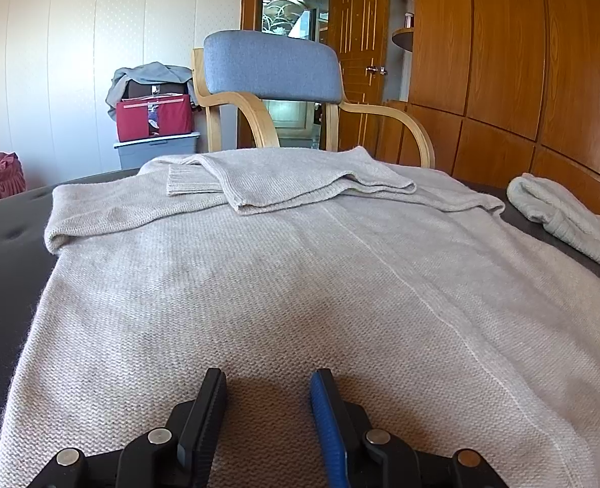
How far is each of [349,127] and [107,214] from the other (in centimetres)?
242.8

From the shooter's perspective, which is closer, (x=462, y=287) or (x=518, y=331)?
(x=518, y=331)

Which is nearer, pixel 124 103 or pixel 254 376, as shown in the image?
pixel 254 376

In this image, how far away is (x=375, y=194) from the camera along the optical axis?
0.33 metres

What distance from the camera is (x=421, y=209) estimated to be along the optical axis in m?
0.33

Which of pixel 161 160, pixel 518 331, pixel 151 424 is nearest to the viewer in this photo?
pixel 151 424

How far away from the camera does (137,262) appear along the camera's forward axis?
0.19m

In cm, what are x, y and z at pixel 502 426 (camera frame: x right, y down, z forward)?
(9.6, 7.7, 10.2)

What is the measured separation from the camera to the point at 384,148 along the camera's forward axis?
1787 mm

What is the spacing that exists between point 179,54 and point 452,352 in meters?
2.53

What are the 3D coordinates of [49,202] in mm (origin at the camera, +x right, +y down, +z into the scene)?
(-321, -70, 311)

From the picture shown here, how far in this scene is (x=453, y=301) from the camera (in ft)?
0.60

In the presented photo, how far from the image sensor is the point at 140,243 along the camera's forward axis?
21.3cm

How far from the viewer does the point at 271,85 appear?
2.776 feet

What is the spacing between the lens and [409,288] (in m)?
0.19

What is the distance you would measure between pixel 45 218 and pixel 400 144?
1.69m

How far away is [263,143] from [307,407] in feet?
1.57

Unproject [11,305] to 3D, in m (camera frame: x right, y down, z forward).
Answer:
(-0.193, 0.032, 0.140)

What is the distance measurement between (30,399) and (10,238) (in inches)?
9.60

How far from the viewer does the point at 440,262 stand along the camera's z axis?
8.97 inches

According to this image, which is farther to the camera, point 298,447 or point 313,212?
point 313,212

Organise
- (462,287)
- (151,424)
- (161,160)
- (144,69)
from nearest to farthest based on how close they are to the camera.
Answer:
(151,424) → (462,287) → (161,160) → (144,69)

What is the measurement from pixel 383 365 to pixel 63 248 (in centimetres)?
23.8
